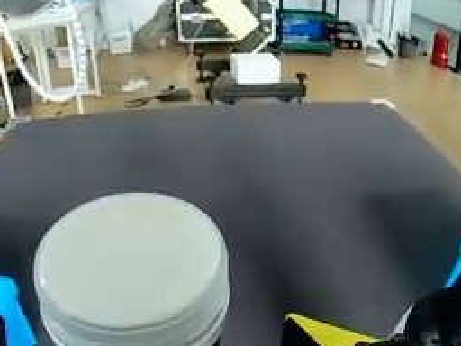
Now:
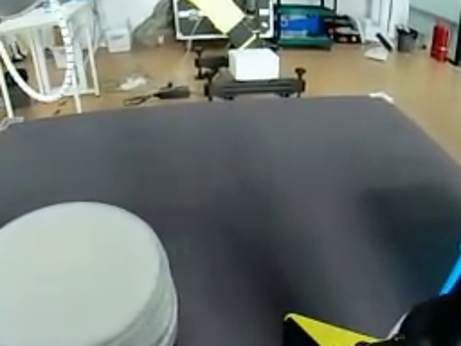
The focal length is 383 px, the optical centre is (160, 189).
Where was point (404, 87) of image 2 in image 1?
[404, 93]
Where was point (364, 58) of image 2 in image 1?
[365, 64]
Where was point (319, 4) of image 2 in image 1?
[321, 9]
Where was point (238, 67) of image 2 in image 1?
[240, 71]
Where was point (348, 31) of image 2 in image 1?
[349, 37]
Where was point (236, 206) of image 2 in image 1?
[244, 207]
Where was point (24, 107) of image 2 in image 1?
[26, 107]
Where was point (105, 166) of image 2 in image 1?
[114, 166]
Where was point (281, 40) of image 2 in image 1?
[283, 45]
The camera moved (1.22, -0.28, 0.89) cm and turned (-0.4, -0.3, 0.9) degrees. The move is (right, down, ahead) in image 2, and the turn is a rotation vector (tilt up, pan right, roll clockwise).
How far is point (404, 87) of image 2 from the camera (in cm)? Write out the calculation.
In image 1: (404, 93)
Lens distortion: too large to triangulate
Estimated depth: about 254.3 cm
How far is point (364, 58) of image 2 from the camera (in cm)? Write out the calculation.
In image 1: (365, 64)
Lens distortion: too large to triangulate
Estimated depth: about 316.0 cm
